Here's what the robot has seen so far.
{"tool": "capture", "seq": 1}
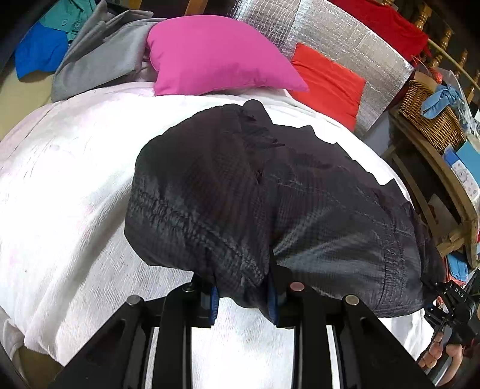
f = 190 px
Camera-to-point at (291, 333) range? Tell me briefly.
Maybe 16.0 centimetres.

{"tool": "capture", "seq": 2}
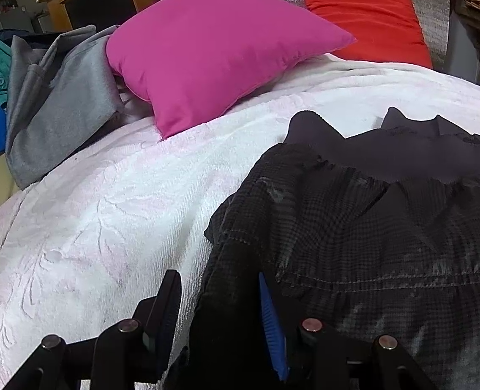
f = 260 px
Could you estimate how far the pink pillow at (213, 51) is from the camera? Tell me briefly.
Looks like 34.1 centimetres.

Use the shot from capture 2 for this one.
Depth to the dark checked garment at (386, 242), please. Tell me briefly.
Estimated at 12.4 centimetres.

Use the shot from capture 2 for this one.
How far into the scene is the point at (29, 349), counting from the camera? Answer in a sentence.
I'd estimate 15.3 centimetres.

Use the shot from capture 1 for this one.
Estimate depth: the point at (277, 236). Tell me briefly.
Roughly 15.0 centimetres from the viewpoint.

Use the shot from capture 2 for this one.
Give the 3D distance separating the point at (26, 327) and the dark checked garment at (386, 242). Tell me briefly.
31.9 centimetres or so.

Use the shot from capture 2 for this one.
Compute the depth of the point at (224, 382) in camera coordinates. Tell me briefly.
Estimated at 8.1 centimetres.

